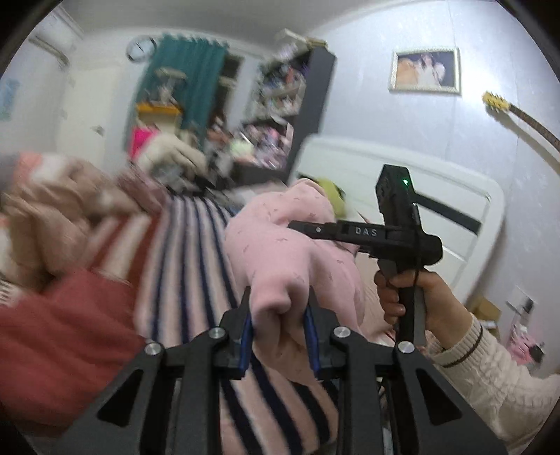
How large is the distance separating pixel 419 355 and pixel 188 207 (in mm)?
1309

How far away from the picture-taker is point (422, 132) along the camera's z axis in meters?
0.872

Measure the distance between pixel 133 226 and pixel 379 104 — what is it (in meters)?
1.582

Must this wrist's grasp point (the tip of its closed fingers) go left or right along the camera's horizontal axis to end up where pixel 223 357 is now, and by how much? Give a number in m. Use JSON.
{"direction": "left", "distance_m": 0.021}

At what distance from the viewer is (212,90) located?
2282 millimetres

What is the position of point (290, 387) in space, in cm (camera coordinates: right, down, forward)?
(2.4, 30.3, 35.3)

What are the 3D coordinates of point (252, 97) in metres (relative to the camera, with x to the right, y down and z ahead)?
(-0.354, -1.891, 2.477)

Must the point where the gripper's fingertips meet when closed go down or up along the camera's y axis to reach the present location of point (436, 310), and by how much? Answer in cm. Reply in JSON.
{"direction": "down", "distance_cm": 5.6}

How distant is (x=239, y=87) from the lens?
2.512m

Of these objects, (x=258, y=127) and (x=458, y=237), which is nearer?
(x=458, y=237)

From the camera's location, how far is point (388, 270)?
224 mm

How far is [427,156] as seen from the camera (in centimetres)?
78.1

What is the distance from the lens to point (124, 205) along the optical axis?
2.702ft

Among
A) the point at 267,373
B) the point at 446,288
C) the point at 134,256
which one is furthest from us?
the point at 134,256

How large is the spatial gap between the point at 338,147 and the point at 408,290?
4.253 feet

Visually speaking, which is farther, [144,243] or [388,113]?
[388,113]

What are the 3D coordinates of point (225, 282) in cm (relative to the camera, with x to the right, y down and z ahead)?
(-16.6, 14.5, 65.1)

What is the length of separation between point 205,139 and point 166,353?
120.64 inches

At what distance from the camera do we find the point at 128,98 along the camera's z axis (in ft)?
6.132

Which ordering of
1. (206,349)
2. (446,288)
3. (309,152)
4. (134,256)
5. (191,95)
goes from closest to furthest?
1. (206,349)
2. (446,288)
3. (134,256)
4. (309,152)
5. (191,95)

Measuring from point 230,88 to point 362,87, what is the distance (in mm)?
2084

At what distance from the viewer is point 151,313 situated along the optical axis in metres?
0.434

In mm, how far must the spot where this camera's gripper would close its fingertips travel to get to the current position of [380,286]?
165

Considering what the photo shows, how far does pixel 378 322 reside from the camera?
1.748 feet

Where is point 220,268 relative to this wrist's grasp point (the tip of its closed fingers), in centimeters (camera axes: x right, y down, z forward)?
(-20.1, 7.5, 58.5)

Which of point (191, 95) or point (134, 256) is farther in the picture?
point (191, 95)

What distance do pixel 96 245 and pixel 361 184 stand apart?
4.289ft
